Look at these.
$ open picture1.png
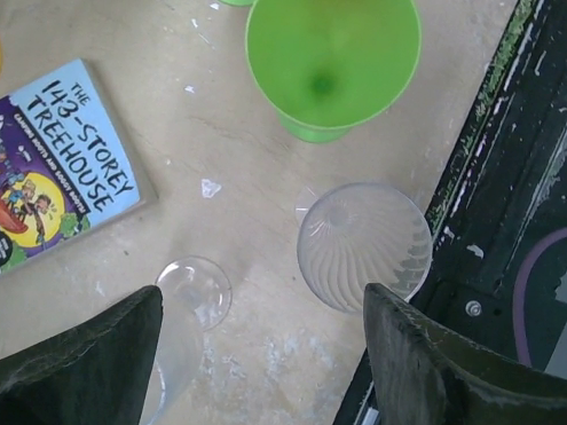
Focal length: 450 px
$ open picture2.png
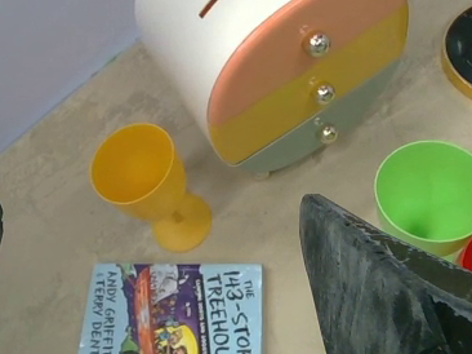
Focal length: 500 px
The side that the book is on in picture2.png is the left.
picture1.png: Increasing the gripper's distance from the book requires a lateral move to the right.
